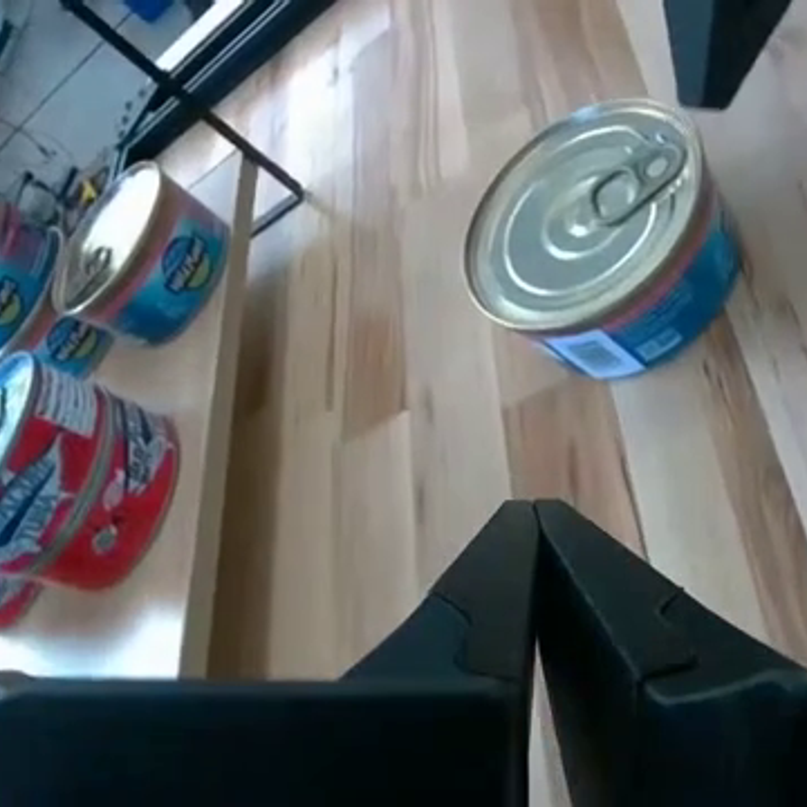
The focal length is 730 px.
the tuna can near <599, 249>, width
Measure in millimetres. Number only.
80
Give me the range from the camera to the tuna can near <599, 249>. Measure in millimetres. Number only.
214
